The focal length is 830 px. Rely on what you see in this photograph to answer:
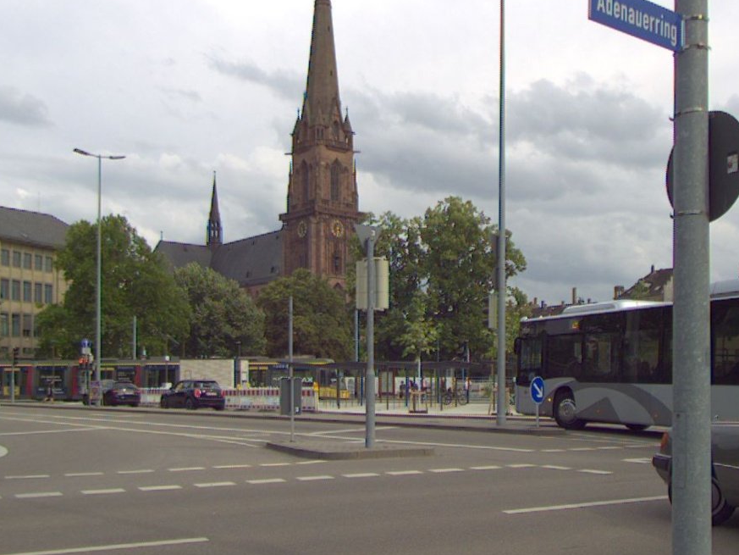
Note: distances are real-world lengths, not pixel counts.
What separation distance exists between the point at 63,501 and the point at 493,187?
575 inches

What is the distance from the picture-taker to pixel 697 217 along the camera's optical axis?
4.58 meters

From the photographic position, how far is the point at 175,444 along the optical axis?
16365 mm

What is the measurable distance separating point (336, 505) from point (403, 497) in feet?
2.58

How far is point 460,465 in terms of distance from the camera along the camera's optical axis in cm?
1164

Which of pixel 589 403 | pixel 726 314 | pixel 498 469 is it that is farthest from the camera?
pixel 589 403

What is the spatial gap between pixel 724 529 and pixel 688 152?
430cm

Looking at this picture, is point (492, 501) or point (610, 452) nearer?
point (492, 501)

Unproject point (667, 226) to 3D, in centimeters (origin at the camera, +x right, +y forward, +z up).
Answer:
(163, 463, 26)

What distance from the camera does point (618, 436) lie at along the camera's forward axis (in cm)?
1650

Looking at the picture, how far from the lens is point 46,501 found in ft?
27.6

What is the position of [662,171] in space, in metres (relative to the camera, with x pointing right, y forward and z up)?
(1.64, 4.78, 0.56)

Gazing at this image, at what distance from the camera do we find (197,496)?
885 cm

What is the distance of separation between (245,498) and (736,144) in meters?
6.05

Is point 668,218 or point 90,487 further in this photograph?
point 90,487

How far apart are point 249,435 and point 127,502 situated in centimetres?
975

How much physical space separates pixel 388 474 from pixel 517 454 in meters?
3.15

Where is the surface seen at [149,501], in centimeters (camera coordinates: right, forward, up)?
(-227, 838, -221)

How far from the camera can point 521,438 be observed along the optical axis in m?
15.9

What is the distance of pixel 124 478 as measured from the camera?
1020 cm

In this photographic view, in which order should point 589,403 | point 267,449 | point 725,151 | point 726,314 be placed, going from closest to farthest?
1. point 725,151
2. point 267,449
3. point 726,314
4. point 589,403

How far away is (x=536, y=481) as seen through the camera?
1019 cm

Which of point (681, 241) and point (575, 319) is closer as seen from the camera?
point (681, 241)
